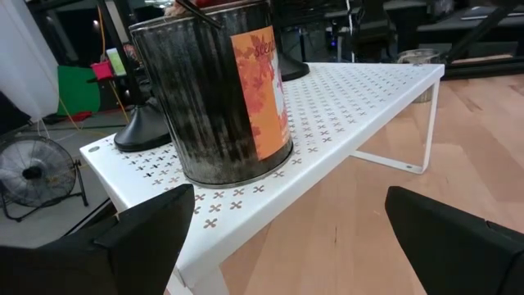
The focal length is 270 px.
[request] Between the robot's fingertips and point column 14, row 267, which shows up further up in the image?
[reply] the robot's fingertips
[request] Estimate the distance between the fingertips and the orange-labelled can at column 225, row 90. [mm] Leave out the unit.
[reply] 58
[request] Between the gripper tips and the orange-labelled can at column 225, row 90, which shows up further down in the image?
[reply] the gripper tips
